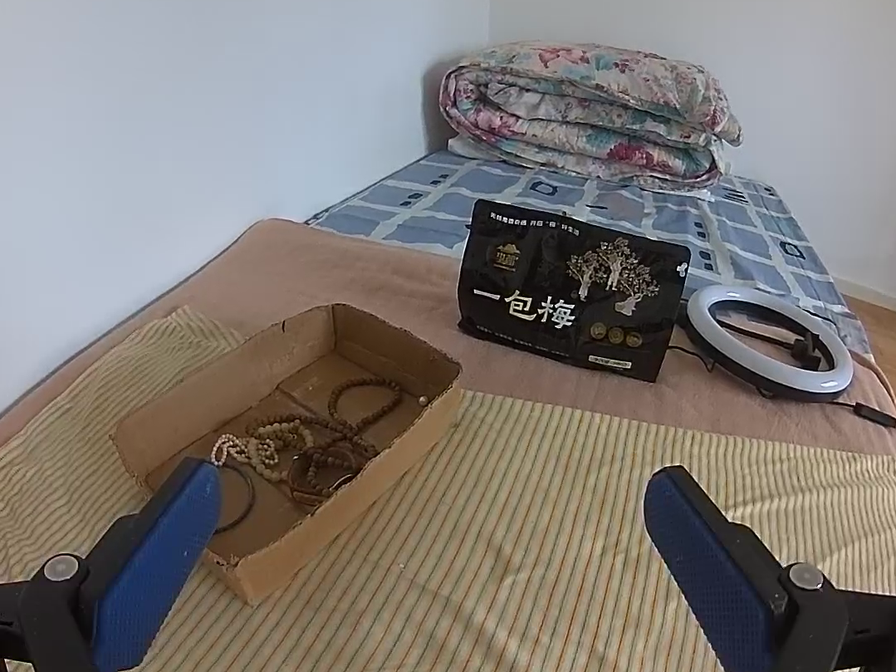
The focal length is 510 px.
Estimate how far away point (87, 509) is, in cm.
33.9
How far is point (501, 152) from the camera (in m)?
1.24
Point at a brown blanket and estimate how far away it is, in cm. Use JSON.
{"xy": [279, 270], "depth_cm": 69.4}
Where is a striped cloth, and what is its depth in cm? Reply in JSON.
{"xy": [496, 645], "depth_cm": 27.5}
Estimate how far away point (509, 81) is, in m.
1.14
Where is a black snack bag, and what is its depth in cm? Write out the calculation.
Pixel: (550, 285)
Edges: (462, 263), (674, 316)
Apparent size = √((674 - 462)² + (316 - 263)²) = 219 px
Actual size ≈ 23.2 cm
Depth = focal length · actual size / apparent size = 510 · 23.2 / 219 = 54.0 cm
